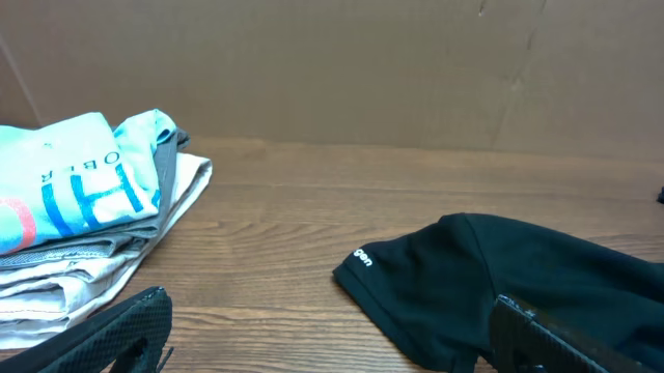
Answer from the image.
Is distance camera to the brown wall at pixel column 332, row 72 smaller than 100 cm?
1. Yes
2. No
1

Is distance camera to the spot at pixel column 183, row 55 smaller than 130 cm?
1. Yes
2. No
1

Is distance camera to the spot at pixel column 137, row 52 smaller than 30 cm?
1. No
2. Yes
1

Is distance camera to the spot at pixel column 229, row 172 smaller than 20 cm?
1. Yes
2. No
2

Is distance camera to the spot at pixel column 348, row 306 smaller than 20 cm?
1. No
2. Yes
1

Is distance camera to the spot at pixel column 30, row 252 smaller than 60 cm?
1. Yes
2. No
1

